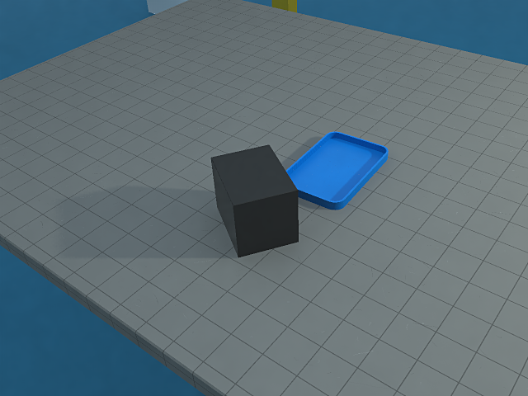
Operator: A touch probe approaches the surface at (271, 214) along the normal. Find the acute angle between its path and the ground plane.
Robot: About 0°
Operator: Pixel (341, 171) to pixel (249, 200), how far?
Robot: About 23.0 cm
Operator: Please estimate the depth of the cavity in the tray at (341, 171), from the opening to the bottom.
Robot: About 1.1 cm
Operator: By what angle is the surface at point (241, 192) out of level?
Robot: About 0°
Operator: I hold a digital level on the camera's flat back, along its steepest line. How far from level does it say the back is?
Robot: About 52°
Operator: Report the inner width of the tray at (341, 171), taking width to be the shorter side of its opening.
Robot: About 10.3 cm
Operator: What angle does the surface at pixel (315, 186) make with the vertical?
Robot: About 90°
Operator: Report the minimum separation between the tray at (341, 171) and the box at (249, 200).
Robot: About 1.7 cm
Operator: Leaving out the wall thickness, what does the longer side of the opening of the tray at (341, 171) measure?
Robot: About 16.1 cm
